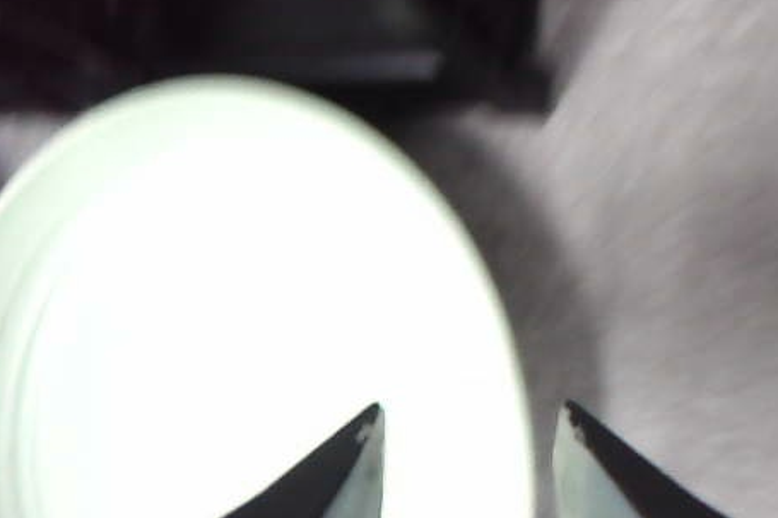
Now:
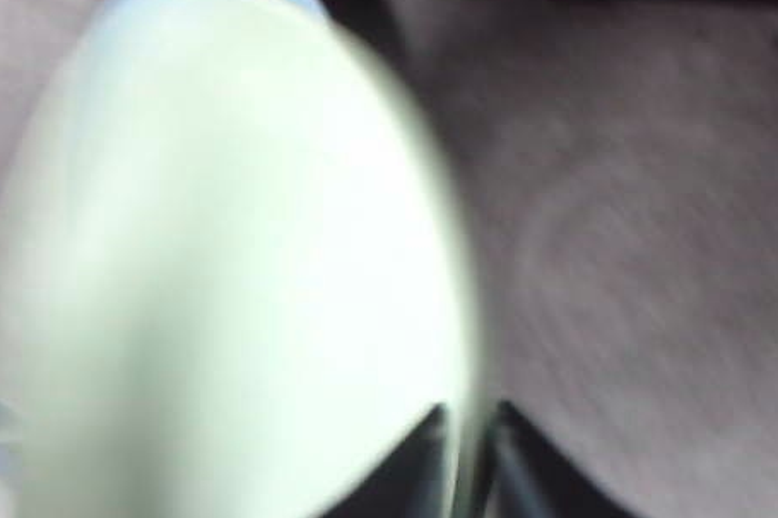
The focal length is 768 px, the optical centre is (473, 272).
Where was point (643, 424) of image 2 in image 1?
out of view
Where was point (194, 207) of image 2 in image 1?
out of view
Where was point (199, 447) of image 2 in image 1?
out of view
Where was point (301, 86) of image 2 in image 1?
out of view
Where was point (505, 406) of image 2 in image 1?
on the gripper
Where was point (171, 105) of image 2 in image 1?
out of view
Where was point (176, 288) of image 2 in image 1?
out of view
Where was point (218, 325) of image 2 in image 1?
out of view
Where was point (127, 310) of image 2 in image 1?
out of view
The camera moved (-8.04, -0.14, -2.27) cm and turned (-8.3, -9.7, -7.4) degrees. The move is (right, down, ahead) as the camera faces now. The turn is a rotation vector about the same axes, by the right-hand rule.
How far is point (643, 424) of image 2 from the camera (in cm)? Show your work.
In image 1: out of view, so can't triangulate
Depth by eye ≈ 26.1 cm
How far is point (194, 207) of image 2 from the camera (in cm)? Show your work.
In image 1: out of view, so can't triangulate
Depth by eye ≈ 20.8 cm
